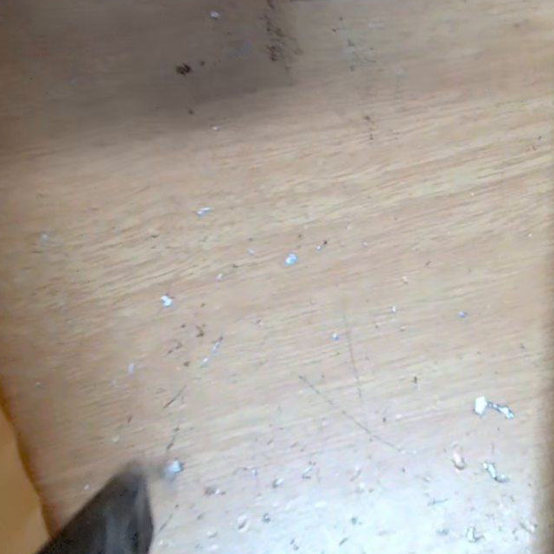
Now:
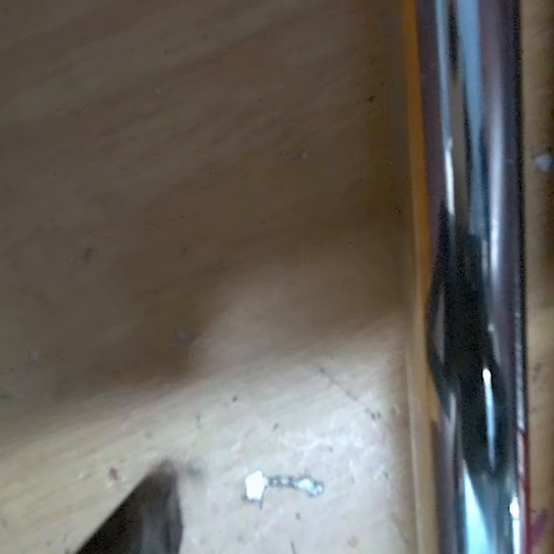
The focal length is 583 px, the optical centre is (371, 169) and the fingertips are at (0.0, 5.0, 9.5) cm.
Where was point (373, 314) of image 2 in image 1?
[551, 322]
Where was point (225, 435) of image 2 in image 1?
[470, 372]
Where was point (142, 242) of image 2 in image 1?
[451, 263]
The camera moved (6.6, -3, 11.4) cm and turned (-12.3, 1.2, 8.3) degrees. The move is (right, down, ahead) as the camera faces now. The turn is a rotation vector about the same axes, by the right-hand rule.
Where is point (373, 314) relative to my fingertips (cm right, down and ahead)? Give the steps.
Match in image 1: (551, 322)
Lens distortion: small
Corrected for the turn = (551, 322) rotated by (12.3, -1.2, -8.3) degrees = (544, 168)
Shift in x = 544 - 373 = 171 px
Pixels from centre = 544 - 371 = 173 px
Depth = (focal length × move right - pixels from centre × move ahead) / shift = (583 × 6.6 - 173 × 11.4) / 171 = (3847.8 - 1972.2) / 171 = 1875.6 / 171 = 11.0 cm
Right of the camera = (x - centre x) × depth / focal length = (373 - 371) × 11.0 / 583 = 0.0 cm
Down from the camera = (y - centre y) × depth / focal length = (314 - 169) × 11.0 / 583 = 2.7 cm
From the fingertips = (right, down, depth) - fingertips = (0.0, 2.7, 11.0) - (0.0, 5.0, 9.5) = (0.0, -2.3, 1.5) cm
Between the fingers? no
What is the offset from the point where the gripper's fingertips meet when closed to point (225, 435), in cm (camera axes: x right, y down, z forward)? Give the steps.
Match in image 1: (470, 372)
Lens distortion: small
Corrected for the turn = (470, 372) rotated by (12.3, -1.2, -8.3) degrees = (471, 225)
Shift in x = 471 - 225 = 246 px
Pixels from centre = 471 - 371 = 100 px
Depth = (focal length × move right - pixels from centre × move ahead) / shift = (583 × 6.6 - 100 × 11.4) / 246 = (3847.8 - 1140) / 246 = 2707.8 / 246 = 11.0 cm
Right of the camera ≈ -2.8 cm
Down from the camera ≈ 4.7 cm
From the fingertips = (right, down, depth) - fingertips = (-2.8, 4.7, 11.0) - (0.0, 5.0, 9.5) = (-2.8, -0.3, 1.5) cm
Between the fingers? maybe
